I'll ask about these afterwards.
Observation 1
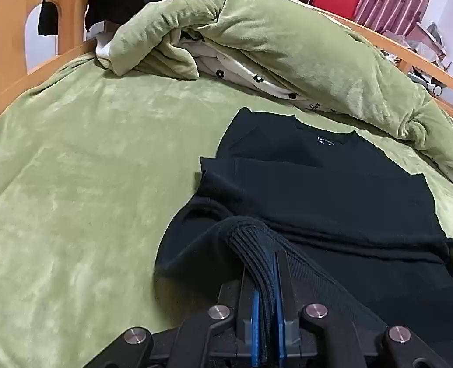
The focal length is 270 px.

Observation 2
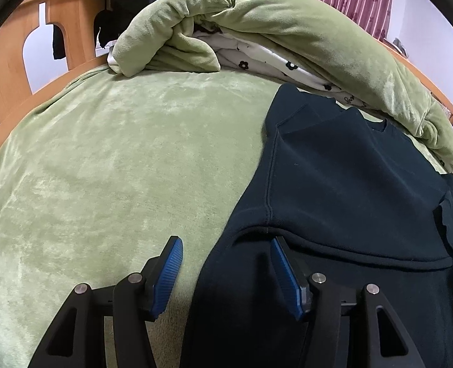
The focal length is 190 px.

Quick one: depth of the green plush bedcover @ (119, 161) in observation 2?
185 mm
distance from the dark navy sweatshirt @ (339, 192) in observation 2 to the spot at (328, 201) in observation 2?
22 mm
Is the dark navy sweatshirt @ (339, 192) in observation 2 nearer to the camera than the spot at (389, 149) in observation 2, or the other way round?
the dark navy sweatshirt @ (339, 192) in observation 2
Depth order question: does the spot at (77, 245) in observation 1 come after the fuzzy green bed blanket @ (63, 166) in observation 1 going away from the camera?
no
